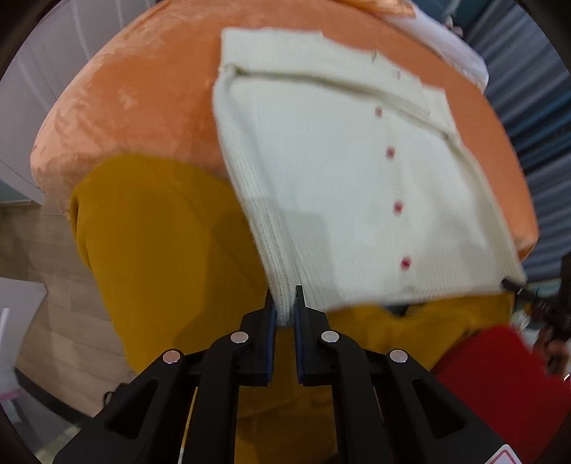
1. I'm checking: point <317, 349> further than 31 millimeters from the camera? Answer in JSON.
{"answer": true}
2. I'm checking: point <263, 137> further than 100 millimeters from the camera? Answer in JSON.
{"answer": true}
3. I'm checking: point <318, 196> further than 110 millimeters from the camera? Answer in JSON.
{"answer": true}
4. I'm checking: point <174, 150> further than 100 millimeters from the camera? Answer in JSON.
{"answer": true}
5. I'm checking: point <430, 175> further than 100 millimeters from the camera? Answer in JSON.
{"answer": true}
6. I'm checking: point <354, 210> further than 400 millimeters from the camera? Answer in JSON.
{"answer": false}
